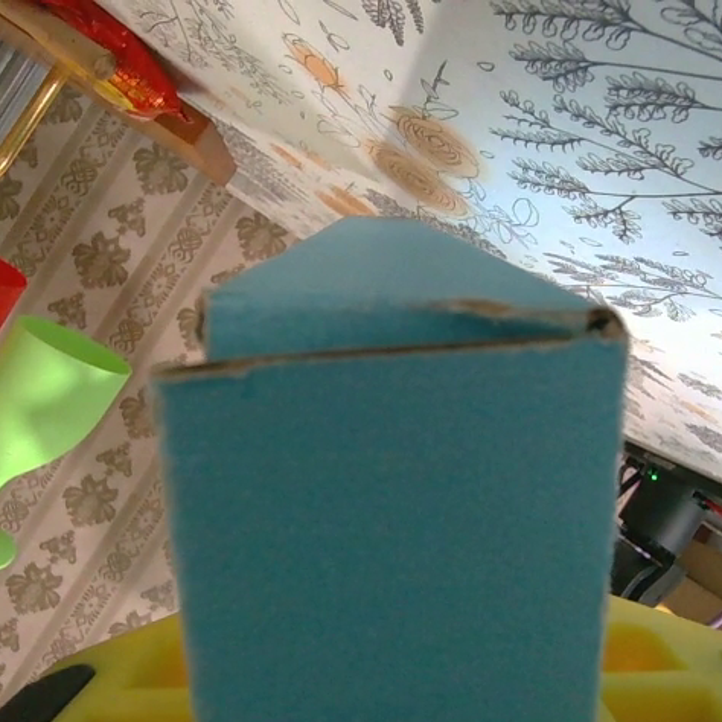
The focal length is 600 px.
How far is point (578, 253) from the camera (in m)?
0.173
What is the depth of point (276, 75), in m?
0.186
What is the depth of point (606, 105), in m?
0.098
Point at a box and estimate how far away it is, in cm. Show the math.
Pixel: (389, 504)
Endpoints: (165, 474), (616, 474)
Size in the image = 616 - 165 = 451 px
True size ≈ 3.6 cm
Distance = focal length * true size / size in the image = 600 * 3.6 / 451 = 4.8 cm
